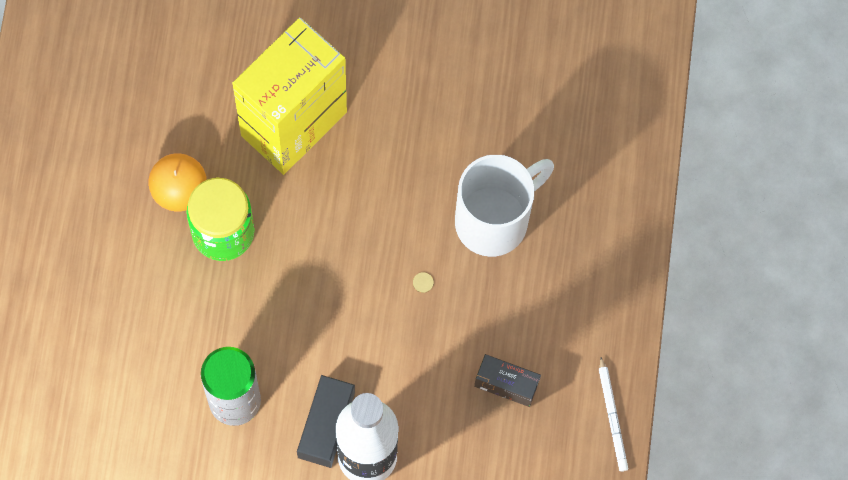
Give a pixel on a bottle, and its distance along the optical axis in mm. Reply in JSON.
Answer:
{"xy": [367, 439], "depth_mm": 2389}

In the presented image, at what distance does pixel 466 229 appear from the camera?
2.566 meters

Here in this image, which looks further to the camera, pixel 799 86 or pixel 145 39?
pixel 799 86

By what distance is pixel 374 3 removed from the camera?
2693 mm

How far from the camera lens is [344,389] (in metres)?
2.537

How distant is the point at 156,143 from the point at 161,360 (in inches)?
9.19

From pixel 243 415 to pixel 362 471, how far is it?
0.452ft

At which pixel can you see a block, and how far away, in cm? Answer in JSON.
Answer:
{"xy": [324, 421], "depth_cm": 252.8}

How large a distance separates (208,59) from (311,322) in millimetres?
307

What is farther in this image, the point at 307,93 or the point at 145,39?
the point at 145,39

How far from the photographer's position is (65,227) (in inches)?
103.12

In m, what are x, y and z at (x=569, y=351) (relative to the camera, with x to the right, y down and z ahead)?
(0.150, 0.115, 2.594)

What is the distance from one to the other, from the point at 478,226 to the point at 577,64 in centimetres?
25.5

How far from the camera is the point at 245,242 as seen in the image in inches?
101.68

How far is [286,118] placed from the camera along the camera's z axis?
2.485m

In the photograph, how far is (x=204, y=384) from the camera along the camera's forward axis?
2443mm

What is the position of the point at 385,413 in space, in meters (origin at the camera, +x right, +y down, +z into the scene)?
(-0.037, 0.165, 2.403)

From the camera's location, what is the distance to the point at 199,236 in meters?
2.539

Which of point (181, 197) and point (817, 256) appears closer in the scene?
point (181, 197)
